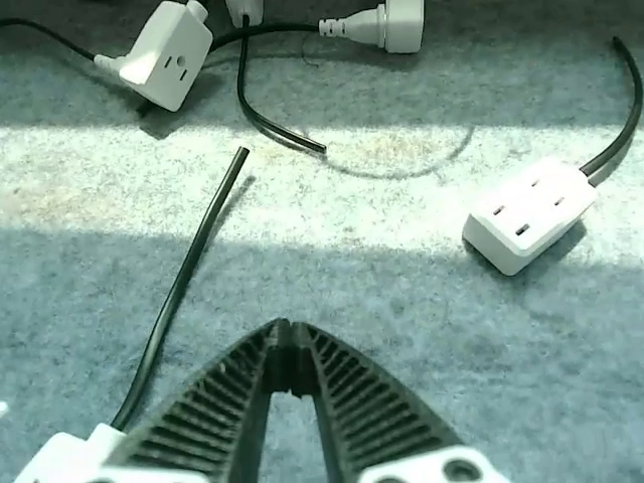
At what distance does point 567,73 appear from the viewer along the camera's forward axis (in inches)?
9.85

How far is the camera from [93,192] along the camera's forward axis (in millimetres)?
233

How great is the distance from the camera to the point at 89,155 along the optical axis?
0.247 metres

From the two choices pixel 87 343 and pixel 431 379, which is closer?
pixel 431 379

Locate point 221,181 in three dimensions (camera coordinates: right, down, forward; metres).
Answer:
(-0.053, -0.029, 0.217)

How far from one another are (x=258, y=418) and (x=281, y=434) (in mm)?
76

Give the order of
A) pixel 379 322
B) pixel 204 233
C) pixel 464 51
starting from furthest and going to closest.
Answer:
pixel 464 51 > pixel 204 233 > pixel 379 322

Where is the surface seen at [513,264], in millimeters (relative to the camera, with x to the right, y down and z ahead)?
(71, 9, 178)

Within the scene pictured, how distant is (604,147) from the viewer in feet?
0.723

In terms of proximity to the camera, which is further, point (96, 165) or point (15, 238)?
point (96, 165)

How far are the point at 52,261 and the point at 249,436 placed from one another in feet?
0.568

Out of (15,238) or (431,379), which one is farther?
(15,238)

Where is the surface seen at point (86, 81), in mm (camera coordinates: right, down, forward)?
(-154, -100, 283)

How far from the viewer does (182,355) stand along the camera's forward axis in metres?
0.182

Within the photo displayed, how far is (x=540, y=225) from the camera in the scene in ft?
0.578

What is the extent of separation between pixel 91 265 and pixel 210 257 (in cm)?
5.6

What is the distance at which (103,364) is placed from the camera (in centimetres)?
18.3

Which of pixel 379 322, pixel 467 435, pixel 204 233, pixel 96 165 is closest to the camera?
pixel 467 435

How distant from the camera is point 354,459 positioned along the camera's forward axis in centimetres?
7.8

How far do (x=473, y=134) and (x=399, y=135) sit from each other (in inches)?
1.46

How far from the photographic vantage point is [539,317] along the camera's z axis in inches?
6.98

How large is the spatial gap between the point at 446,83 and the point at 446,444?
219 millimetres

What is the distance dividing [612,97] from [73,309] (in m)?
0.282
